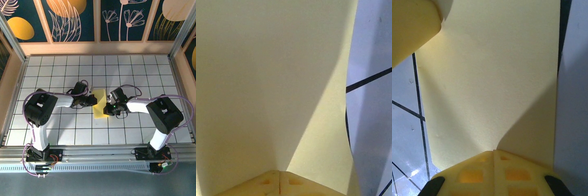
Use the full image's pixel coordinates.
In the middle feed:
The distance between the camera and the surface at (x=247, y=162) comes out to 8.3 cm.
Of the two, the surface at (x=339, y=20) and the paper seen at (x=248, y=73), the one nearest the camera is the paper seen at (x=248, y=73).
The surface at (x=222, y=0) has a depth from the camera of 7.3 cm.
